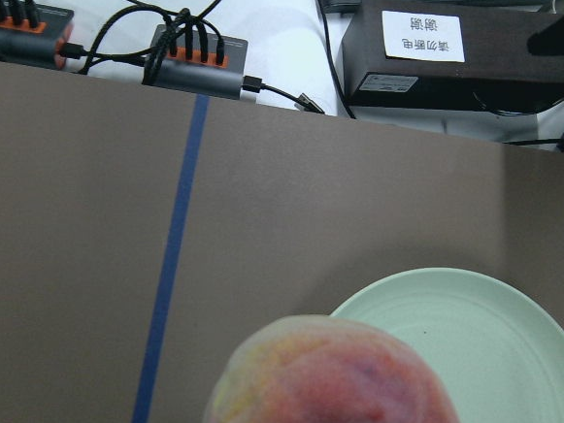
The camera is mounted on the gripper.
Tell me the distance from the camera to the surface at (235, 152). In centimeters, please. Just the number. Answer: 33.8
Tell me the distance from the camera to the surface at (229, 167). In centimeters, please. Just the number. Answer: 33.5
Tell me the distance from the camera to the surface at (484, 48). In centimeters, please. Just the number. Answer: 43.9
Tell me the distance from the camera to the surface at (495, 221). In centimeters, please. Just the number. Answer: 36.1
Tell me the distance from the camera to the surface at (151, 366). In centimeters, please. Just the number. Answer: 29.5
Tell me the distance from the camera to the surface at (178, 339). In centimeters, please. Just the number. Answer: 30.2
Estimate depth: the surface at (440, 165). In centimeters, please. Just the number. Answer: 36.4
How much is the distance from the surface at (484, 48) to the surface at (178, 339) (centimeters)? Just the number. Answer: 38.8
